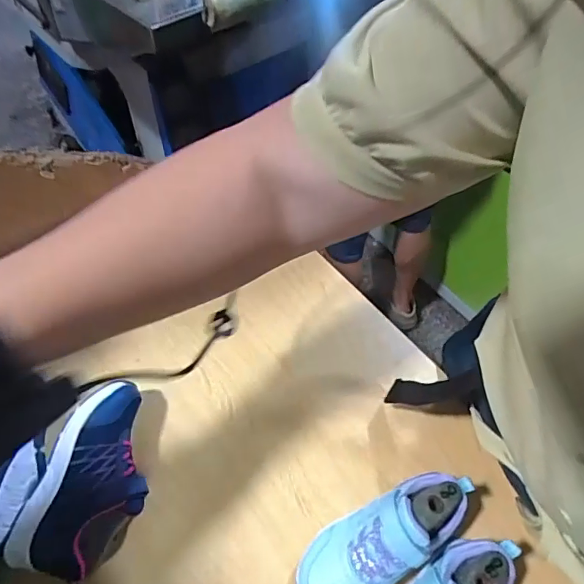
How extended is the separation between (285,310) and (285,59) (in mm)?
884

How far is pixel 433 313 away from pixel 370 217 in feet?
4.153

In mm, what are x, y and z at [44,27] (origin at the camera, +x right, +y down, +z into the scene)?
(-392, -420, 759)

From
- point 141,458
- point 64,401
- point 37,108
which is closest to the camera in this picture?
point 64,401

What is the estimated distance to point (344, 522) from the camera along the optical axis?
45.5cm

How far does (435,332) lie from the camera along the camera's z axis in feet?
4.837

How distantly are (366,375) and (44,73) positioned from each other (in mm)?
1487

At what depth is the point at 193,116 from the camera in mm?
1191

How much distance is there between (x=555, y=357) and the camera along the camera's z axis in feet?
0.730

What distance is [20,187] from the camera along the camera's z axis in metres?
0.588

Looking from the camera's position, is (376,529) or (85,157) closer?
(376,529)

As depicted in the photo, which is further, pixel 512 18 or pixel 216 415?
pixel 216 415

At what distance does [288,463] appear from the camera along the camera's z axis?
0.514 metres

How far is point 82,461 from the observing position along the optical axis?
0.437 m

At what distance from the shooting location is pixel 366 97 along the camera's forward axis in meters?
0.238

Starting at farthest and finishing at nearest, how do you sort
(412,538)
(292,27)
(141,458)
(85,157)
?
(292,27) > (85,157) > (141,458) > (412,538)

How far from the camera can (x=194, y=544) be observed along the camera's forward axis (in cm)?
45.6

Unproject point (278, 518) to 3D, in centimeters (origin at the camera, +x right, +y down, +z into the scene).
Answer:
(-1.3, 22.1, 48.0)

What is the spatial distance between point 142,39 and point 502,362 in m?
0.678

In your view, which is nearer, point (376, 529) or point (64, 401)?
point (64, 401)

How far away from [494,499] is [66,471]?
0.413 m

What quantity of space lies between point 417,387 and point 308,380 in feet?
0.418

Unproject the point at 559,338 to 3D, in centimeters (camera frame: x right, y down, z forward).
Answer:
(12.3, 2.1, 22.1)
